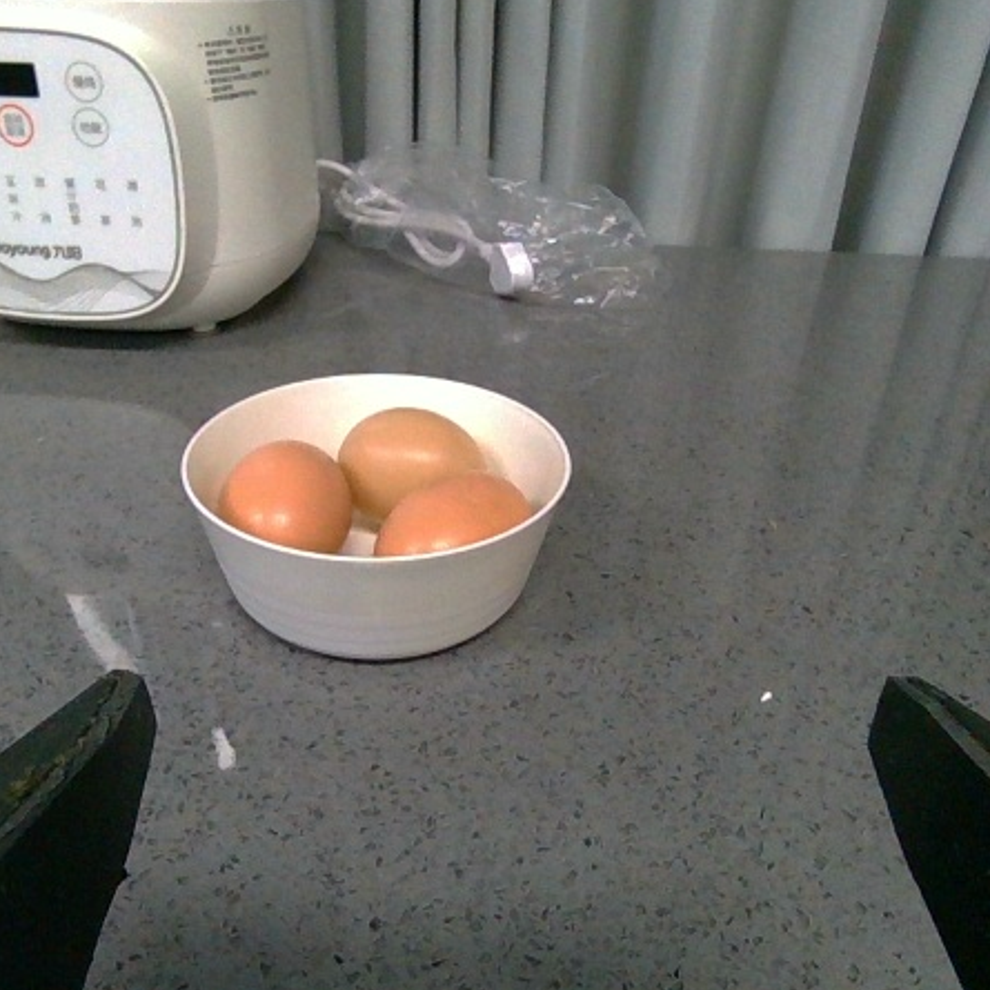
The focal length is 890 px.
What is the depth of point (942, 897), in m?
0.089
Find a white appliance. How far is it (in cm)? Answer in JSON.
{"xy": [94, 127], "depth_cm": 40.0}
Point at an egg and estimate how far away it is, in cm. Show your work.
Location: (285, 495)
Endpoints: (229, 473), (349, 513)
Size in the image = √((349 - 229)² + (513 - 473)²) = 126 px
True size ≈ 4.0 cm
Depth = focal length × true size / size in the image = 890 × 4.0 / 126 = 28.3 cm
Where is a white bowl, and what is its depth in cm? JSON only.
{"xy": [357, 606], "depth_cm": 23.9}
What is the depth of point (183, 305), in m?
0.455
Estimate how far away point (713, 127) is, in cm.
65.3
